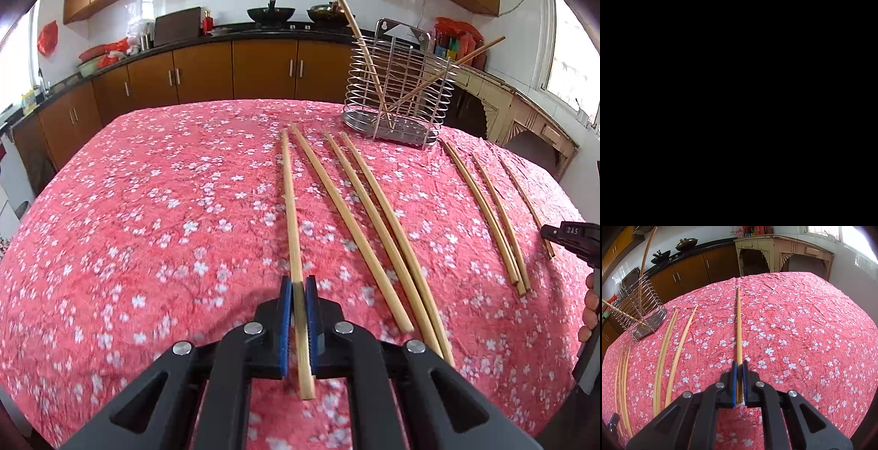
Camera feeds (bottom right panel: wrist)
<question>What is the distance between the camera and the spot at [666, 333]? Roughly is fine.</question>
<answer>0.17 m</answer>
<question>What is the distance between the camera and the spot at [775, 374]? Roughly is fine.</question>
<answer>0.11 m</answer>
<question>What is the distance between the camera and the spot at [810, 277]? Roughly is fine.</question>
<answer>0.30 m</answer>
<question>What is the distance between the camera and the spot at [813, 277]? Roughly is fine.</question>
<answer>0.31 m</answer>
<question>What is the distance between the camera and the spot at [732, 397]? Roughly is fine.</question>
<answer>0.07 m</answer>
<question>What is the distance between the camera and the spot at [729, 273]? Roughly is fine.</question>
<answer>1.13 m</answer>
